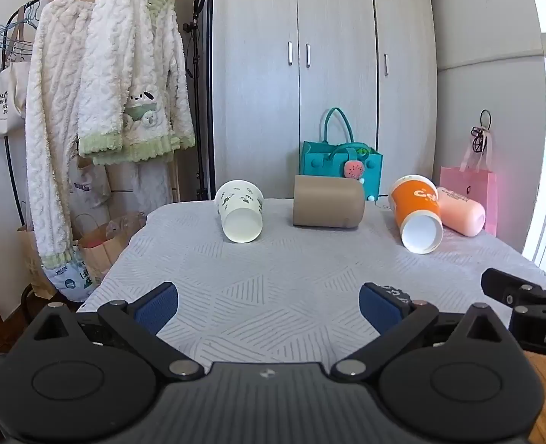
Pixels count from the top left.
| the spot at (47, 282) to the spot at (74, 110) straight line (m) | 0.78 |
| the spot at (30, 278) observed depth (m) | 0.94 |
| 3D dist the spot at (30, 278) to the spot at (220, 181) (m) | 1.03 |
| 3D dist the spot at (400, 280) to the spot at (466, 226) (m) | 0.21 |
| less depth (the spot at (400, 280) vs the spot at (47, 282)) | spot at (400, 280) |
| the spot at (466, 226) depth value (m) | 0.39 |
